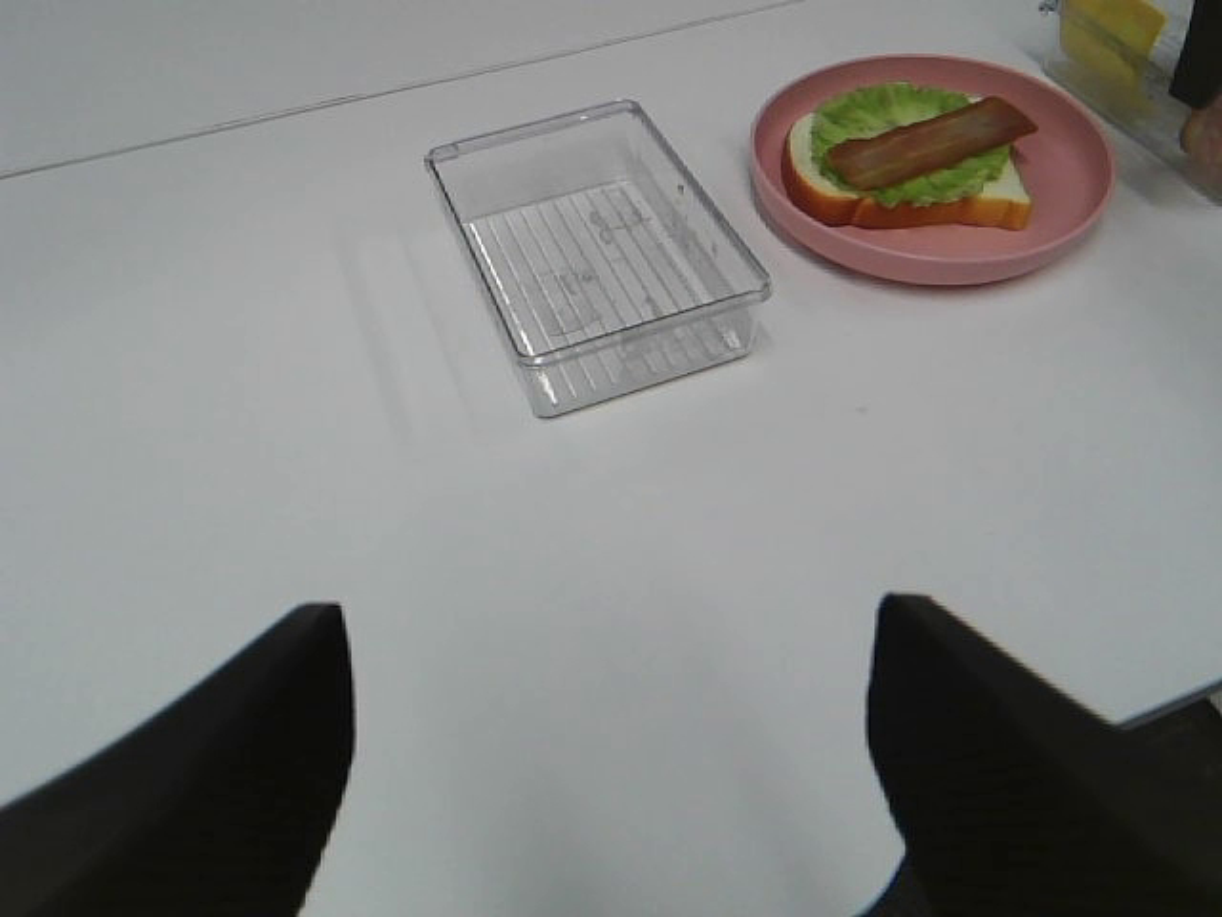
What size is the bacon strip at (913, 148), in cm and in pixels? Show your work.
True size ≈ 12.0 cm
Edge pixels: (839, 172), (1023, 114)
Size in pixels = √((1023 - 839)² + (172 - 114)²) = 193 px
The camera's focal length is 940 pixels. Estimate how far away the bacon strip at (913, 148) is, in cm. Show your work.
Depth = focal length · true size / size in pixels = 940 · 12.0 / 193 = 58.4 cm
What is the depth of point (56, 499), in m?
0.453
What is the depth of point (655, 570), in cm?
41.4
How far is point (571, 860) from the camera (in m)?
0.336
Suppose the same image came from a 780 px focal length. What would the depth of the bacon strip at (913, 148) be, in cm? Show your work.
Depth = focal length · true size / size in pixels = 780 · 12.0 / 193 = 48.5 cm
